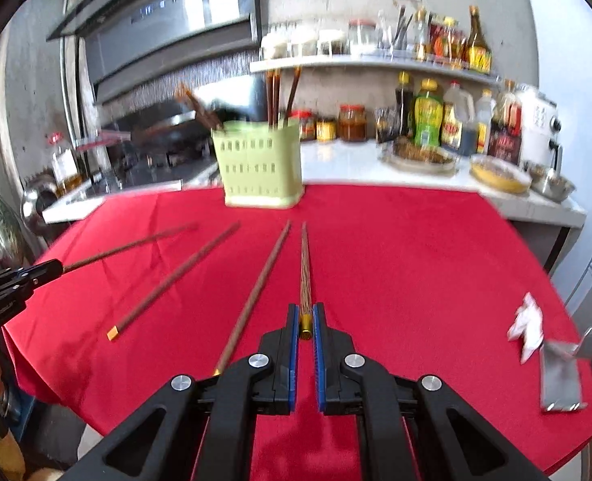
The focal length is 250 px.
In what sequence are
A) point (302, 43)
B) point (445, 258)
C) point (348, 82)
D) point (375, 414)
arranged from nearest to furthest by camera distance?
point (375, 414)
point (445, 258)
point (302, 43)
point (348, 82)

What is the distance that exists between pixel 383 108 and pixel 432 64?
0.773 feet

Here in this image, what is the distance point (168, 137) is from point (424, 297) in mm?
723

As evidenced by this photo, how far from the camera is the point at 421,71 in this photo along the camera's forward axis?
24.10 inches

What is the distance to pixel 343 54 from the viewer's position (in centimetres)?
59.3

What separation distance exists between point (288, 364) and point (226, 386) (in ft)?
0.07

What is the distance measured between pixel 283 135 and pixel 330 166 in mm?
246

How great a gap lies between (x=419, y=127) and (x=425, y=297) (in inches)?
27.92

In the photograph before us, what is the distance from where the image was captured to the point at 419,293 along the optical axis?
234mm

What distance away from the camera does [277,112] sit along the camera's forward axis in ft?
1.04

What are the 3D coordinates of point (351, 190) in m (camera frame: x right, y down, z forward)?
(0.102, -0.093, 0.449)

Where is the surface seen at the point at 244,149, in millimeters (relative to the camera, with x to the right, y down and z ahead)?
(-83, -147, 380)

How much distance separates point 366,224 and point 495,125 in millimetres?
609

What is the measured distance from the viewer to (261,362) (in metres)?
0.07

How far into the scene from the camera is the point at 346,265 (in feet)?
0.93

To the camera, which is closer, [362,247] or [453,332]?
[453,332]

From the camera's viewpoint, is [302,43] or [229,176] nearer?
[229,176]

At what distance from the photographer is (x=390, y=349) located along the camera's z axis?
18.8 cm

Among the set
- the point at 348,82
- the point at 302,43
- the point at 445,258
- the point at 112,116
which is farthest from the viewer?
the point at 112,116

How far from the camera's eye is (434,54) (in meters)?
0.52

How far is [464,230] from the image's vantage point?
12.44 inches

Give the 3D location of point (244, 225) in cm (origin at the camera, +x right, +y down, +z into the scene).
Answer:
(-7.9, -2.4, 38.0)
